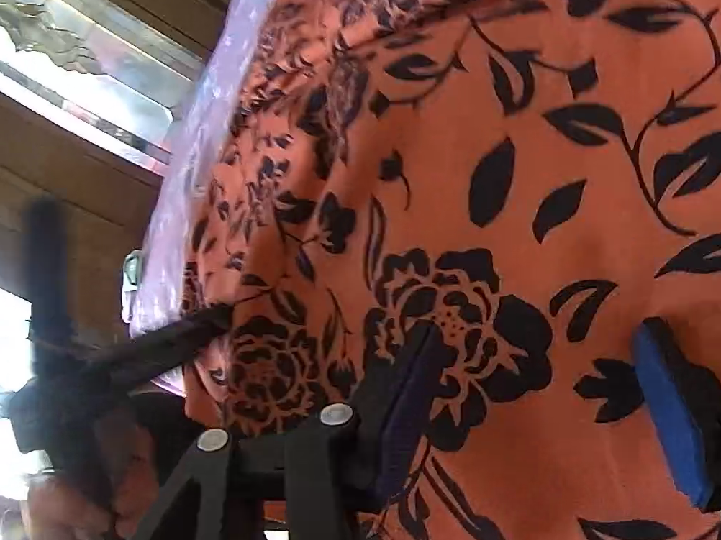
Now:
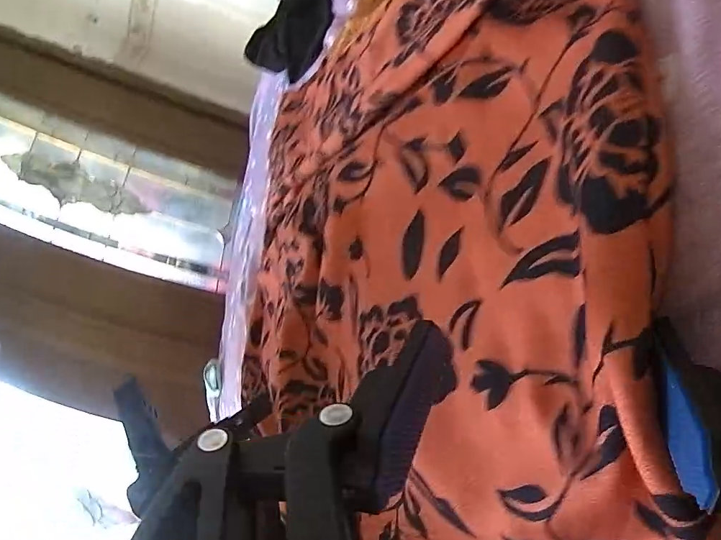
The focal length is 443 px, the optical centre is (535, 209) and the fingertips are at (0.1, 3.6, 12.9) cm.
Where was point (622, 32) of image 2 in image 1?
out of view
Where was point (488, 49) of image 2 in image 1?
out of view
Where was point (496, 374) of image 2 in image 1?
[622, 382]
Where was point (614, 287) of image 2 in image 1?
out of view
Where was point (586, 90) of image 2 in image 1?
out of view
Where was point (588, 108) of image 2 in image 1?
out of view
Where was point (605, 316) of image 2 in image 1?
out of view
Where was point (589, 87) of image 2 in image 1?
out of view
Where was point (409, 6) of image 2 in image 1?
out of view
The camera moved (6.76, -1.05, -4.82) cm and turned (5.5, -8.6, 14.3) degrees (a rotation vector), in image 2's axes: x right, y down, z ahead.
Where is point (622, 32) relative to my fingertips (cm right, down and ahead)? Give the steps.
In image 1: out of view, so can't triangulate
Estimated depth ≈ 14.5 cm
Right of the camera ≈ 3.1 cm
Down from the camera ≈ -6.2 cm
Offset = (right, down, depth) - fingertips = (3.1, -6.2, 14.5) - (0.1, 3.6, 12.9) = (3.0, -9.8, 1.6) cm
Is that point where the fingertips would close? no
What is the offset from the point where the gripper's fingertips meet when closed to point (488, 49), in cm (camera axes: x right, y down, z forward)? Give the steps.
In image 1: out of view, so can't triangulate
Estimated depth ≈ 19.4 cm
Right of the camera ≈ -2.1 cm
Down from the camera ≈ -7.4 cm
Offset = (right, down, depth) - fingertips = (-2.1, -7.4, 19.4) - (0.1, 3.6, 12.9) = (-2.2, -11.0, 6.5) cm
Is that point where the fingertips would close? no
